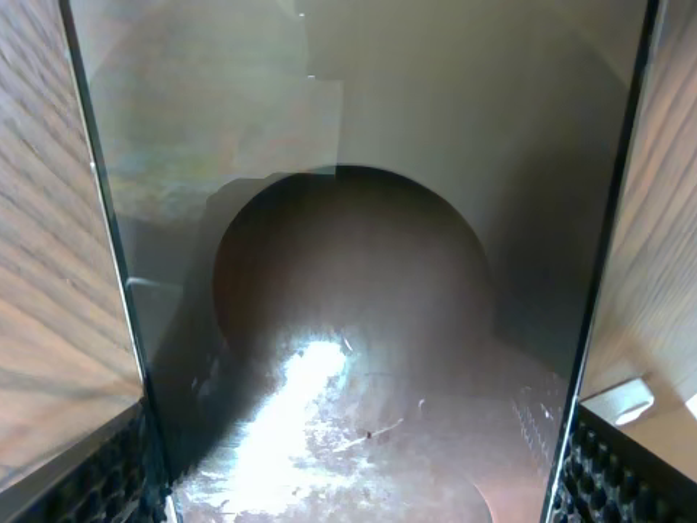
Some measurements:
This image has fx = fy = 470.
distance camera to pixel x=352, y=246 - 7.7cm
front-most of pixel x=674, y=265, pixel x=234, y=164 - Pixel x=234, y=164
pixel x=641, y=163 distance from lens - 17.3cm
real distance pixel x=674, y=265 to pixel x=234, y=164 - 29.0cm
camera depth of pixel x=209, y=111 - 7.2cm
range pixel x=209, y=111 to pixel x=649, y=70 - 13.3cm
pixel x=649, y=70 vs pixel x=63, y=407 nearer camera - Pixel x=649, y=70
est. distance pixel x=641, y=163 to pixel x=63, y=407 - 24.2cm
